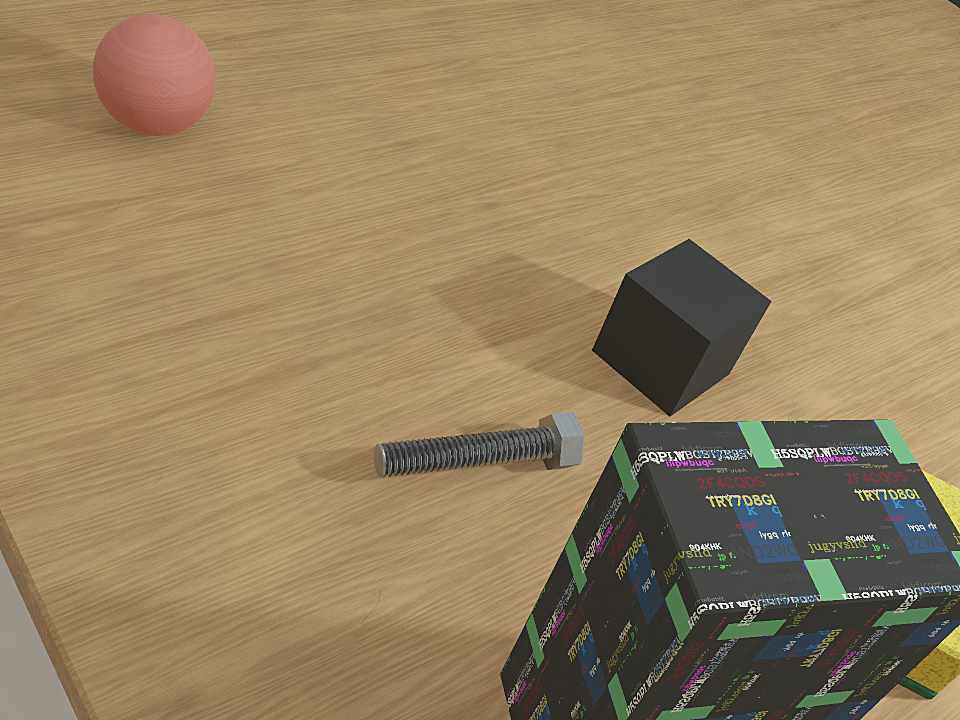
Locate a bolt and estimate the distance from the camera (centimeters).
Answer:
[487,448], 49.9 centimeters

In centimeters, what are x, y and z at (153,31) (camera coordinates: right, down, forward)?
(-17.7, -17.8, 58.4)

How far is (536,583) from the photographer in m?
0.475

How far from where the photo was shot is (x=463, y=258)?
2.026 feet

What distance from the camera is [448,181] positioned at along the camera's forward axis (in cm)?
66.6

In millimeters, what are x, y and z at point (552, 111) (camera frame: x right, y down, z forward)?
(50, -173, 751)

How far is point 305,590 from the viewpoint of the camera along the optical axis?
44.5cm

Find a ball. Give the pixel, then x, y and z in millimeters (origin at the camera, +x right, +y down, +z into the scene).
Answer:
[154, 75], at (-175, -153, 581)

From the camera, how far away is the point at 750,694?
335 millimetres

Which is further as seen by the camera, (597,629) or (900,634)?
(597,629)

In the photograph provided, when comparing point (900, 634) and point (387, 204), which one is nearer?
point (900, 634)

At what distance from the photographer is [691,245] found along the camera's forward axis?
580mm

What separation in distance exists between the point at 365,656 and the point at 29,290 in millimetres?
248

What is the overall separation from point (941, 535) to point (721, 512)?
7.2cm

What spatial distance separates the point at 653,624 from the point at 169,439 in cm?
25.7

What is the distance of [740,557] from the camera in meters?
0.302

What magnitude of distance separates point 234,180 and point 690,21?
46.2cm

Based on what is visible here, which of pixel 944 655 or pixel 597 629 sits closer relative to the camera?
pixel 597 629

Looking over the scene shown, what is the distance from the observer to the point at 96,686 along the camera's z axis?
39.7 centimetres
